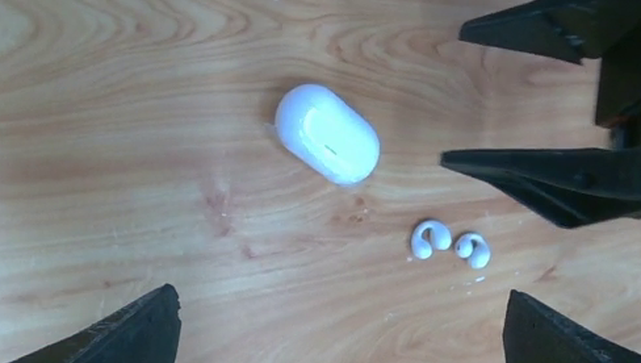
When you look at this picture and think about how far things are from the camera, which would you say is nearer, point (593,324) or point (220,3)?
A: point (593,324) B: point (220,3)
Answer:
B
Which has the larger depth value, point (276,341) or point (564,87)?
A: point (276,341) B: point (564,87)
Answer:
B
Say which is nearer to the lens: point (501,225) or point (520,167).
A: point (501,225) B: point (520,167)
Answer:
B
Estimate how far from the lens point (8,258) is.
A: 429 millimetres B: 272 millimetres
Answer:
B
